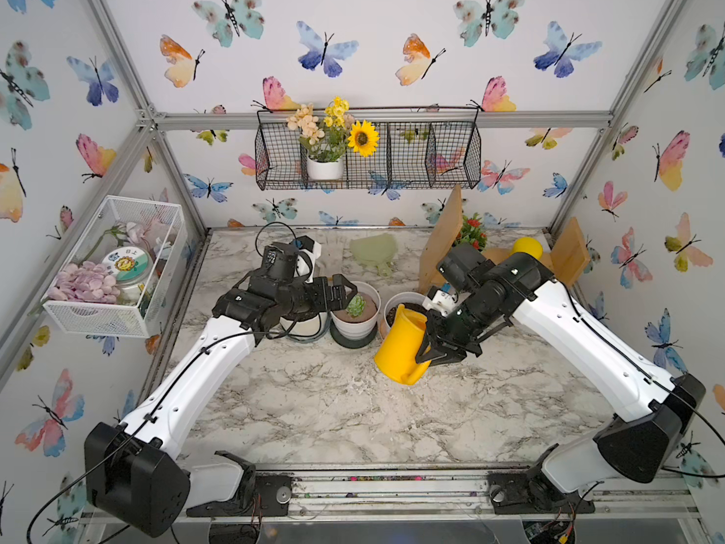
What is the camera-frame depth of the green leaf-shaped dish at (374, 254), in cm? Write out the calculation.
Edge pixels: (353, 254), (395, 254)
Physical size ≈ 13.2 cm
Size in pixels = 395 - 353 = 42 px
Focal length ≈ 370 px
Depth = focal length * physical size / size in pixels = 370 * 13.2 / 42 = 116.3 cm
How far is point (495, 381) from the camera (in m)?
0.909
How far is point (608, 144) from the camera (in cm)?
98.9
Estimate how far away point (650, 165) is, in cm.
84.3
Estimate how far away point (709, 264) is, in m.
0.702
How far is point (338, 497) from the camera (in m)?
0.763
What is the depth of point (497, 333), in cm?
54.8
